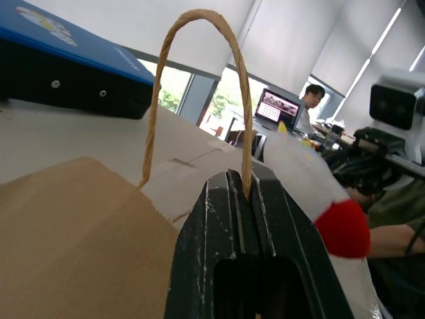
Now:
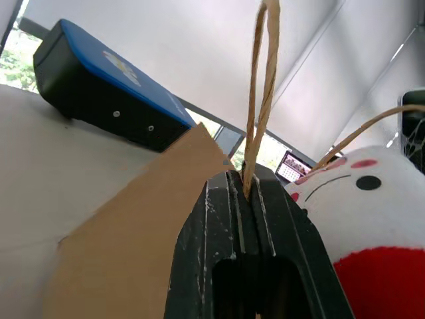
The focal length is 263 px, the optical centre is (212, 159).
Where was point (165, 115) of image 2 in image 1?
[116, 75]
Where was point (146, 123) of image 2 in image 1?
[96, 89]
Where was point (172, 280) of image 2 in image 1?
on the gripper
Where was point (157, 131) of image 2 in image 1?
[111, 94]
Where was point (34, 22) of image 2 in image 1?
out of view
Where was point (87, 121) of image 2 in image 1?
[24, 99]
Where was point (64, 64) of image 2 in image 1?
out of view
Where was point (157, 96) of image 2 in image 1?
[102, 54]
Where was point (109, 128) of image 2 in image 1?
[54, 102]
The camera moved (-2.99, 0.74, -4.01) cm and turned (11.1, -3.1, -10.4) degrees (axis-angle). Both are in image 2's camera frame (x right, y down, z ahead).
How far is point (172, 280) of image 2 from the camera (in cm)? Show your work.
Same point in image 1: it moves with the camera, so can't triangulate
Depth by eye ≈ 5.8 cm
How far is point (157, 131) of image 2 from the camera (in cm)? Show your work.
Same point in image 1: (111, 94)
Lens distortion: small
Corrected for the turn = (111, 94) rotated by (-11.1, 3.1, 10.4) degrees = (138, 132)
Disparity in x = 138 − 157 = -19 px
Pixels from centre = 138 − 212 = -74 px
Depth = (focal length × move right − pixels from centre × move ahead) ÷ disparity = (263 × (-2.99) − (-74) × (-4.01)) ÷ (-19) = (-786.37 − 296.74) ÷ (-19) = -1083.11 ÷ (-19) = 57.0 cm
